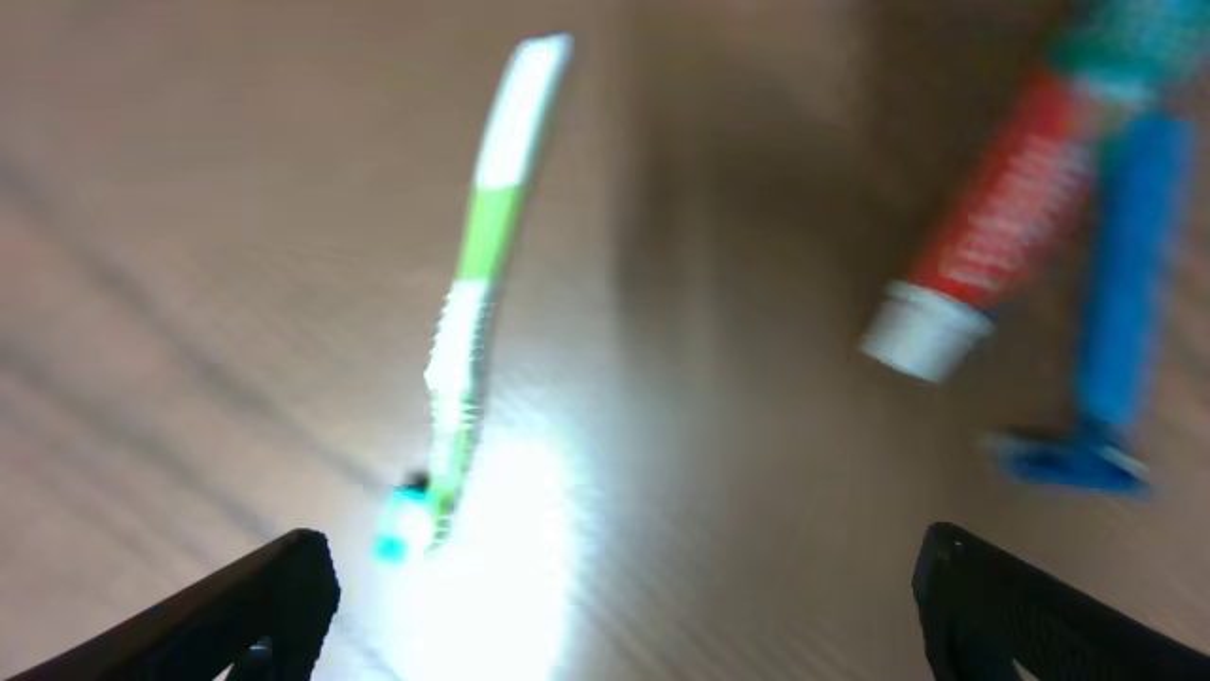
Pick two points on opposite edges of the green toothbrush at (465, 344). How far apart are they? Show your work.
Real span: about 18.7 cm
Edge pixels: (410, 553), (547, 35)
Apparent span = sqrt((547 - 410)^2 + (553 - 35)^2) = 536 px
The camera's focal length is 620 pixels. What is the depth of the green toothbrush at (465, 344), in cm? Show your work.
Distance from the camera = focal length * real span / apparent span = 620 * 18.7 / 536 = 21.6 cm
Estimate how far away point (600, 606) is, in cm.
22.0
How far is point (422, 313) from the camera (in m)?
0.214
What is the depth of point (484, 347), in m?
0.213
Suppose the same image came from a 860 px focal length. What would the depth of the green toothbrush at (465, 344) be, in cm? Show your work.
Distance from the camera = focal length * real span / apparent span = 860 * 18.7 / 536 = 30.0 cm
